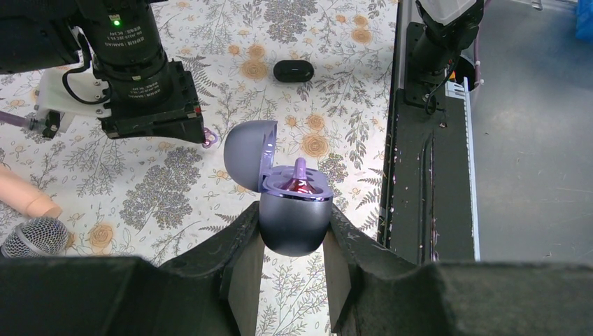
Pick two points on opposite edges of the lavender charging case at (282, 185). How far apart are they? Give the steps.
Physical span ≈ 5.3 cm
Endpoints: (249, 122), (315, 249)
Apparent span = √((315 - 249)² + (249 - 122)²) = 143 px
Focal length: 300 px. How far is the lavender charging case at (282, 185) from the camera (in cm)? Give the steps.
Depth = focal length × physical span / apparent span = 300 × 5.3 / 143 = 11.1 cm
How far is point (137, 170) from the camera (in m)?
0.413
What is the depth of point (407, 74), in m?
0.527
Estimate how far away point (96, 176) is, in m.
0.403
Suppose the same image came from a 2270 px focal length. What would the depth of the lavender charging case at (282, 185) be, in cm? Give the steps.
Depth = focal length × physical span / apparent span = 2270 × 5.3 / 143 = 84.1 cm
